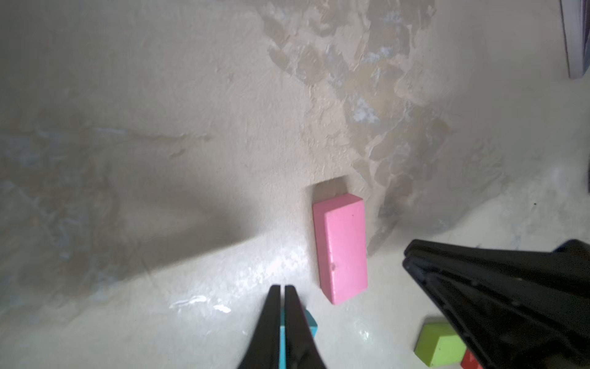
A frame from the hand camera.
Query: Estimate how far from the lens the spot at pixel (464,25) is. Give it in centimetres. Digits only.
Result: 15.4
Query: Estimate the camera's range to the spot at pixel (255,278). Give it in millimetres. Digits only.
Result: 116
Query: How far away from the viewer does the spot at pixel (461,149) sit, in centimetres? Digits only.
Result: 17.5
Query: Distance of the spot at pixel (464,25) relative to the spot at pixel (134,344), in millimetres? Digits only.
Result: 280
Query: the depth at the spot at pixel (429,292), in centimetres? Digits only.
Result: 13.8
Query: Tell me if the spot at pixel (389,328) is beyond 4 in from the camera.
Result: yes
